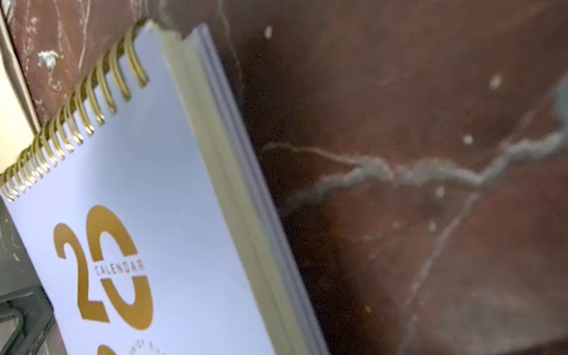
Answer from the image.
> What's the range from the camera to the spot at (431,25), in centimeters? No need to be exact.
8 cm
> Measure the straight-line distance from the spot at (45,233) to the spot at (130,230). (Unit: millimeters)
70 mm
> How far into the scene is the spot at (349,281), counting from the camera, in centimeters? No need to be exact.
10 cm
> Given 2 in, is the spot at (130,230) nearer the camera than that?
nope
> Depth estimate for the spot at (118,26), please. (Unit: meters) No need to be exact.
0.12 m
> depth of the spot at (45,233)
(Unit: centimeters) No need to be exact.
16 cm
